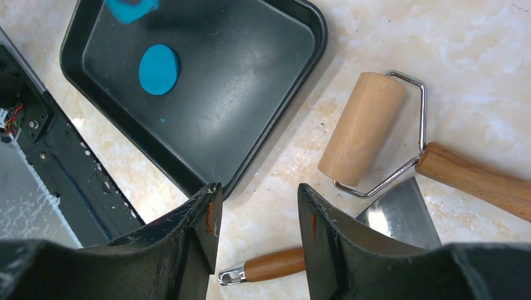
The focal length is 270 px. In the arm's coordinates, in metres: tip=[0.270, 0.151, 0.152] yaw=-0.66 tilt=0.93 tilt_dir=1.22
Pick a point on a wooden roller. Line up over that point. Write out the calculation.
Wooden roller: at (377, 96)
Where the gripper would land: (311, 172)
Gap right in the picture ~ 0.062 m
Gap up in the picture ~ 0.065 m
Picture right, in the arm's axes = (cos(yaw), sin(yaw)) = (cos(-0.66), sin(-0.66)) = (0.790, -0.613)
Picture up, in the arm's axes = (-sin(yaw), cos(yaw)) = (0.613, 0.790)
Move = gap right * picture right + gap up * picture up = 0.062 * (0.790, -0.613) + 0.065 * (0.613, 0.790) = (0.089, 0.013) m
Goal = tip + move = (0.270, 0.151) + (0.089, 0.013) = (0.359, 0.164) m
Distance to move = sqrt(0.089**2 + 0.013**2) = 0.090 m
Lined up before the move (within 0.02 m)? 0.090 >= 0.02, so no
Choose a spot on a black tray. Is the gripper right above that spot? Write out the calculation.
Black tray: at (248, 44)
Where the gripper would land: (311, 172)
Gap right in the picture ~ -0.071 m
Gap up in the picture ~ 0.141 m
Picture right, in the arm's axes = (cos(yaw), sin(yaw)) = (cos(-0.66), sin(-0.66)) = (0.790, -0.613)
Picture up, in the arm's axes = (-sin(yaw), cos(yaw)) = (0.613, 0.790)
Move = gap right * picture right + gap up * picture up = -0.071 * (0.790, -0.613) + 0.141 * (0.613, 0.790) = (0.030, 0.155) m
Goal = tip + move = (0.270, 0.151) + (0.030, 0.155) = (0.300, 0.306) m
Distance to move = sqrt(0.030**2 + 0.155**2) = 0.158 m
Lined up (within 0.02 m)? 0.158 >= 0.02, so no
